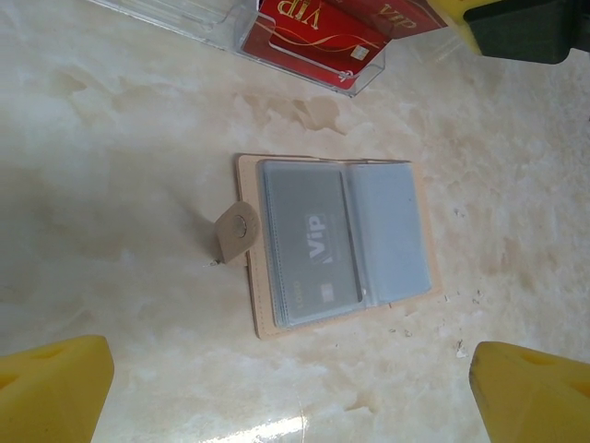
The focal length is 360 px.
Q: In this image, should the gripper shift left or right to narrow the gap between itself and the card holder near <247, 175>?
A: left
B: right
A: A
Q: Given the location of the dull grey card near <309, 245>, what camera-frame translation (left/right, up/down, forward/back) would bring the card holder near <247, 175> to it?
A: right by 1.4 in; down by 1.6 in; forward by 0.4 in
B: left by 1.4 in; down by 1.6 in; forward by 0.4 in
C: left by 1.4 in; up by 1.6 in; forward by 0.4 in
D: right by 1.4 in; up by 1.6 in; forward by 0.4 in
A: A
